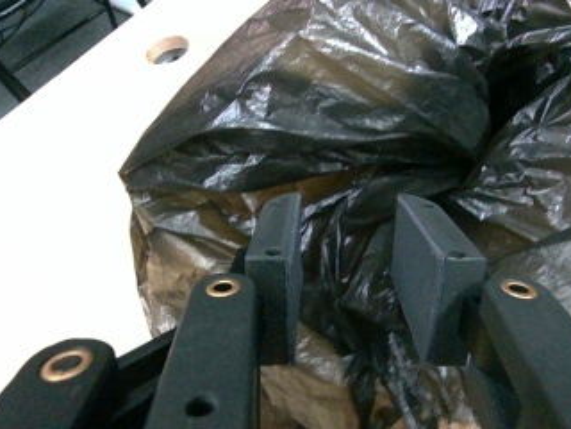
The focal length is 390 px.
Operator: Distance of the bag at pixel 363,99 from the lens in inches? Use a full sentence.
Robot: Measured from the camera, the bag at pixel 363,99 is 4.5 inches away.
Operator: Say the depth of the point at 259,68. (in inches) Use a full sentence.
Robot: The image puts the point at 259,68 at a depth of 5.2 inches.
Operator: what is distance of the point at 432,174 to the camera
(in inches) Use a full sentence.
Robot: The distance between the lens and the point at 432,174 is 5.2 inches.
